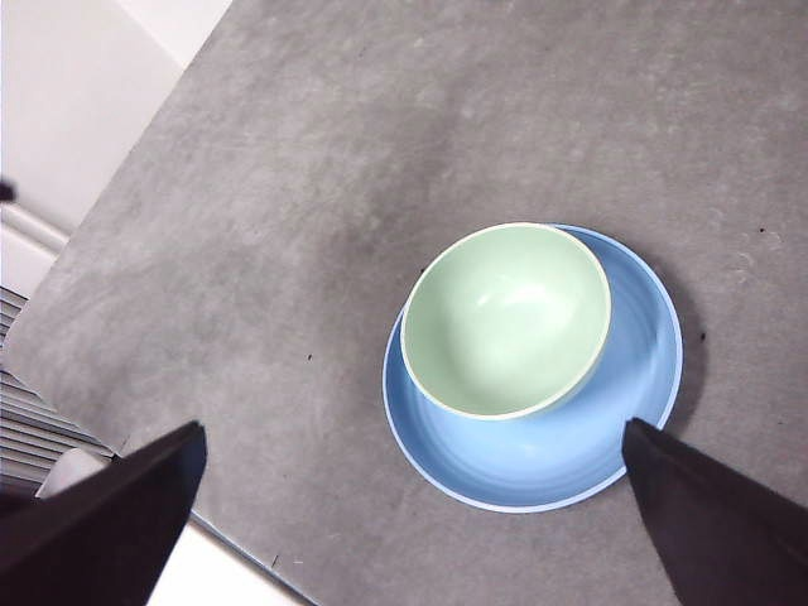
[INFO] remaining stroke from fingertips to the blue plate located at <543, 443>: 20.0 cm
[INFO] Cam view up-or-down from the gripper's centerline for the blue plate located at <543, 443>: down
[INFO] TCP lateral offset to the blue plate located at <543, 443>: 8.2 cm right
